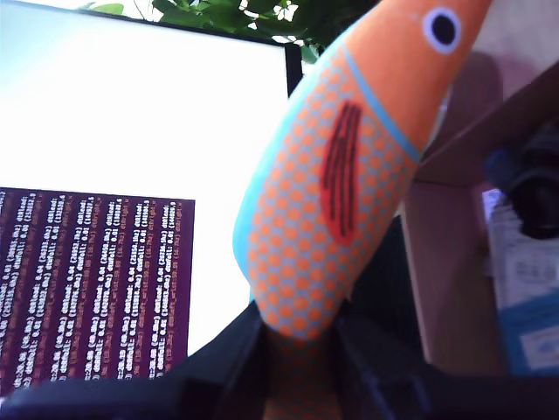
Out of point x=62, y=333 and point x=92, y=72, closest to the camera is point x=62, y=333.
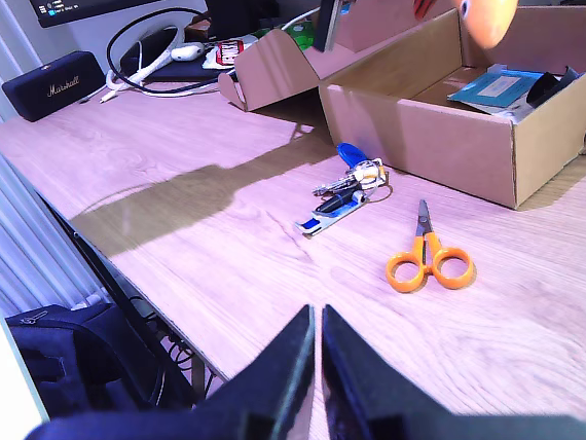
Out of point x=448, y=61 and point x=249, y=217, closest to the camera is point x=249, y=217.
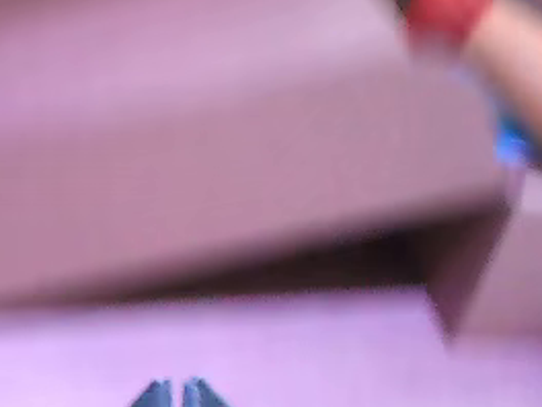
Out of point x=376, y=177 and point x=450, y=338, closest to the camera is point x=376, y=177.
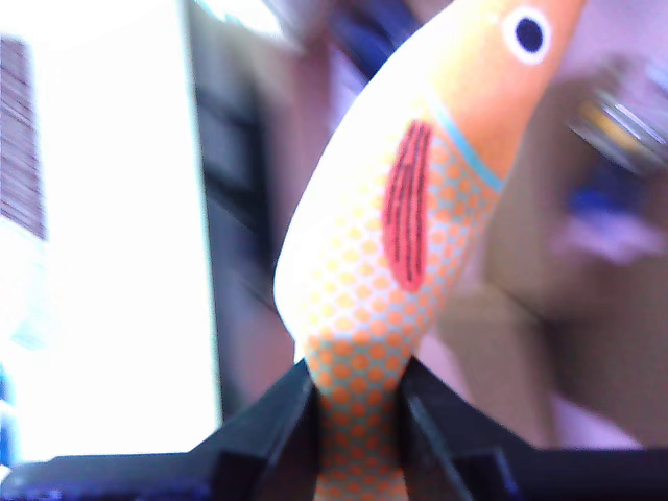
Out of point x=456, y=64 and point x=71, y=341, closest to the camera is point x=456, y=64.
